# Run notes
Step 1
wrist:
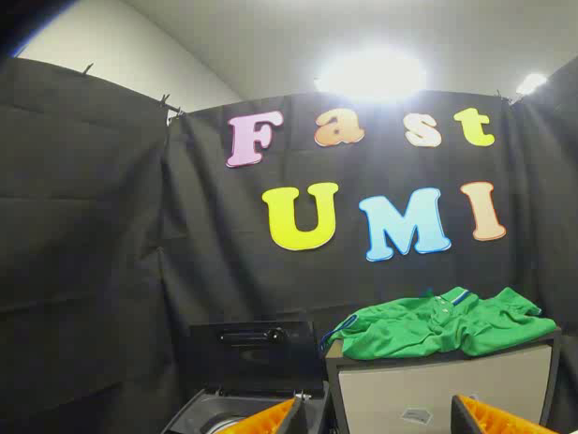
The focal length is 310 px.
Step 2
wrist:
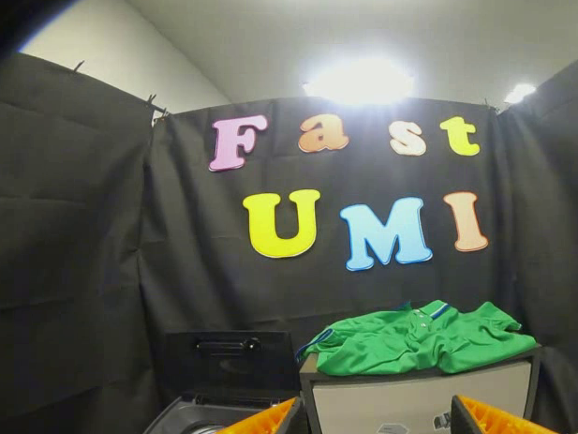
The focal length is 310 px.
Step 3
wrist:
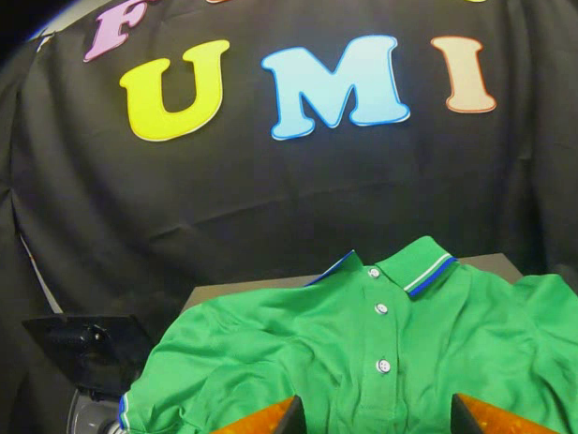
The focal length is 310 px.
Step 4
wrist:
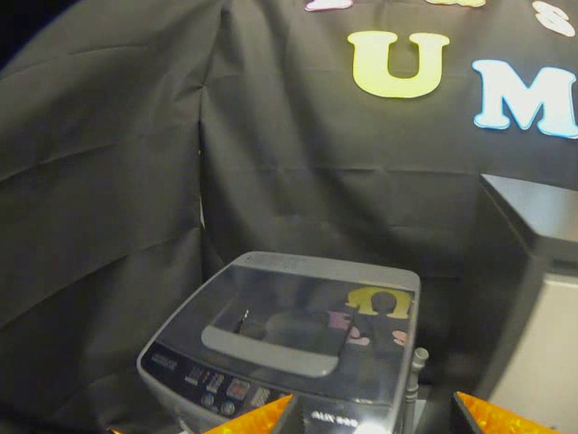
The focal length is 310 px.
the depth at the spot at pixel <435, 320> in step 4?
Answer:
Maybe 29.9 inches.
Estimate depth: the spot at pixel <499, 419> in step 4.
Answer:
Estimated at 3.1 inches.
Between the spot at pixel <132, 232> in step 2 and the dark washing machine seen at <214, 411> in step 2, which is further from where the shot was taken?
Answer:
The spot at pixel <132, 232> in step 2.
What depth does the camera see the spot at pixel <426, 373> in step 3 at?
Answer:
Roughly 5.9 inches.
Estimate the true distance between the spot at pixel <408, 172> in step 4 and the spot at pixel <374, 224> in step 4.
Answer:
Best guess: 7.5 inches.
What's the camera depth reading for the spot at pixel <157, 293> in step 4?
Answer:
About 31.3 inches.
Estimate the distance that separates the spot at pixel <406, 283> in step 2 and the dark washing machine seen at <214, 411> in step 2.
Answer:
They're about 36.3 inches apart.
